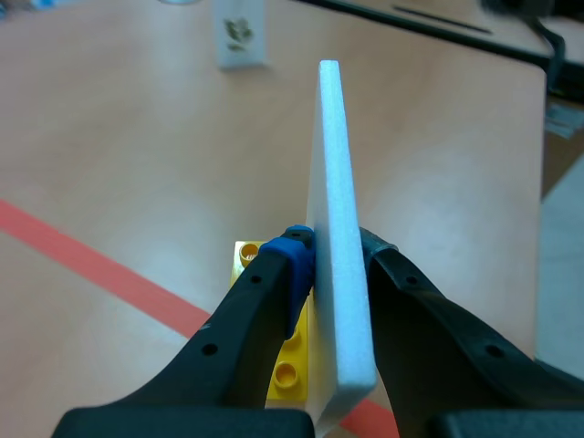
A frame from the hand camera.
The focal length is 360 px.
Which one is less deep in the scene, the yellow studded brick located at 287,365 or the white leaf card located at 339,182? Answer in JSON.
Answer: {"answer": "white leaf card"}
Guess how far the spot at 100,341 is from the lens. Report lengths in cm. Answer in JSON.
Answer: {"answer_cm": 21.7}
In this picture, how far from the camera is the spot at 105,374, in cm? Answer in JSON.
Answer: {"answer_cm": 20.6}
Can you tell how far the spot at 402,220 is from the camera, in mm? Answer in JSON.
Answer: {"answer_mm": 307}
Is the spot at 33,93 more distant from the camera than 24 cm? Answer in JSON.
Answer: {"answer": true}
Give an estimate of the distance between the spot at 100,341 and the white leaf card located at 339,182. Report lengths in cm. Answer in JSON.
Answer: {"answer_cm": 19.8}
